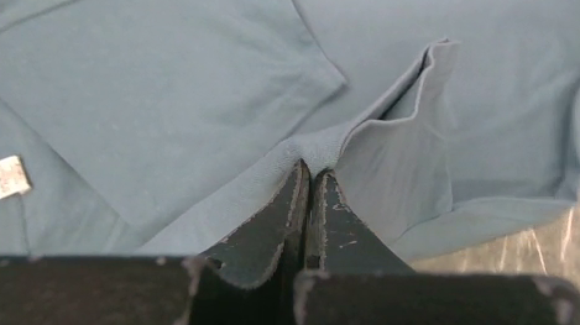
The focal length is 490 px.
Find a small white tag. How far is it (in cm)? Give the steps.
Position in the image: (6, 173)
Edges: (1, 159), (14, 194)
Apparent size = sqrt((14 - 1)^2 + (194 - 159)^2) = 37 px
Actual size: about 2.6 cm
Depth = focal length * actual size / apparent size = 490 * 2.6 / 37 = 34.4 cm
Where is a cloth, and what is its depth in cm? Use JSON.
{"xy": [434, 11], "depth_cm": 40.3}
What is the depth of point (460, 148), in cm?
38.4
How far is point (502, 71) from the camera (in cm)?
40.2
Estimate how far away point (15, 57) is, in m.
0.34
